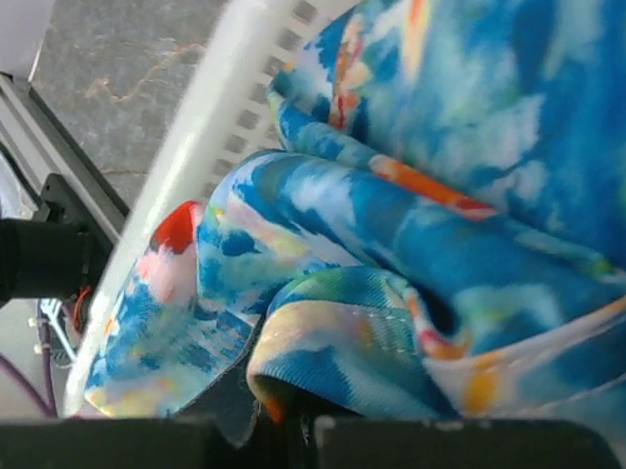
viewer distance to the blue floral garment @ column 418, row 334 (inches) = 3.2
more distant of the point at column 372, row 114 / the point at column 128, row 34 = point at column 128, row 34
